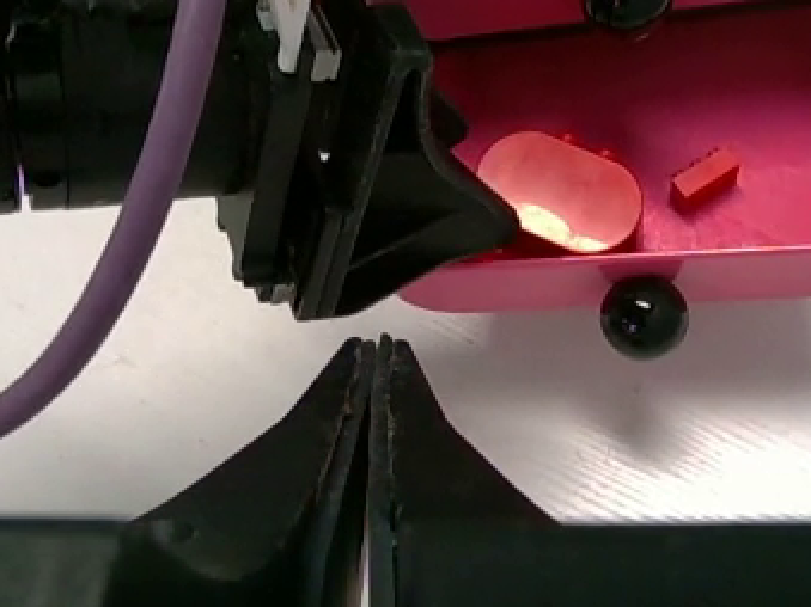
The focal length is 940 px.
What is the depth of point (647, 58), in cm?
37.2
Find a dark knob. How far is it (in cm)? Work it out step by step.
Location: (642, 309)
Endpoints: (601, 319), (687, 319)
Span in the image = 687 - 601 = 86 px
Actual span ≈ 2.9 cm
Distance = focal length · actual span / span in the image = 940 · 2.9 / 86 = 31.7 cm
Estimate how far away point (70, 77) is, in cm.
22.2
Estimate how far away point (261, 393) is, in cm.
44.0
